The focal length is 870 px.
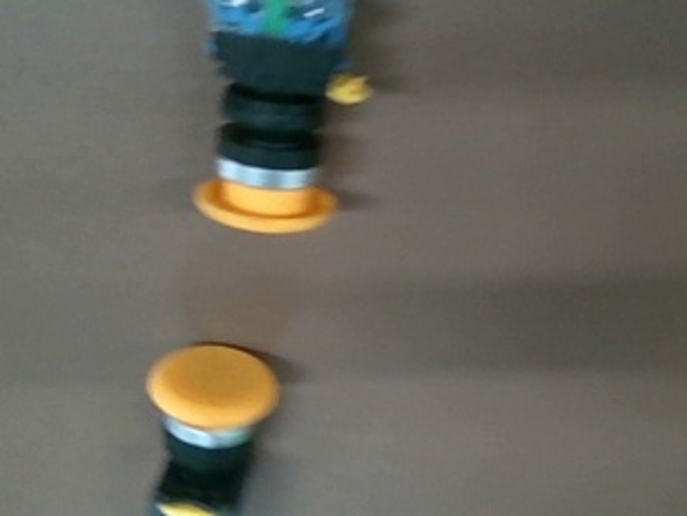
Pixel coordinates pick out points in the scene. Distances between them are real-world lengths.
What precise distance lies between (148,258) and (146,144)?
3.9cm

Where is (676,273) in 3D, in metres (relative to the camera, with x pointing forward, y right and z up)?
(0.269, 0.108, -0.005)

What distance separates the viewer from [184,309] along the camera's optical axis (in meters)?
0.296

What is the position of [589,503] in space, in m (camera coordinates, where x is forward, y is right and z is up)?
(0.313, 0.092, -0.092)

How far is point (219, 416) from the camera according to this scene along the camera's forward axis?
274 mm

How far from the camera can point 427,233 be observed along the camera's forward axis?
10.80 inches

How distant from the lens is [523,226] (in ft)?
0.883

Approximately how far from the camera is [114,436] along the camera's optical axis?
1.055ft

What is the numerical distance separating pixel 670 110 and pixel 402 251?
93 mm

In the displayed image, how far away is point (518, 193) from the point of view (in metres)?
0.265

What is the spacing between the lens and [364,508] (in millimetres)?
325

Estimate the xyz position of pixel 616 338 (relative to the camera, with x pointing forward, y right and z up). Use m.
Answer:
(0.282, 0.092, -0.027)

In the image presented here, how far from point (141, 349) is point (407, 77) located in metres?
0.131

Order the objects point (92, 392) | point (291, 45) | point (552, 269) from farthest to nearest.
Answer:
point (92, 392) > point (552, 269) > point (291, 45)

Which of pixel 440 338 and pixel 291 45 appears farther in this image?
pixel 440 338

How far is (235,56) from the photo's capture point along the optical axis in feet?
0.748

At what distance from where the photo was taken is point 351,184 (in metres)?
0.270

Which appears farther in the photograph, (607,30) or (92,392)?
(92,392)

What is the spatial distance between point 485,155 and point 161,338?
0.414 ft

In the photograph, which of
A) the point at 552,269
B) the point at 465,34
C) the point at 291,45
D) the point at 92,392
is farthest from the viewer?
the point at 92,392

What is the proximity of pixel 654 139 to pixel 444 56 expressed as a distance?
68 mm

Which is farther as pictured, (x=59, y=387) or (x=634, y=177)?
(x=59, y=387)

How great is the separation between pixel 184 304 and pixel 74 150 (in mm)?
60
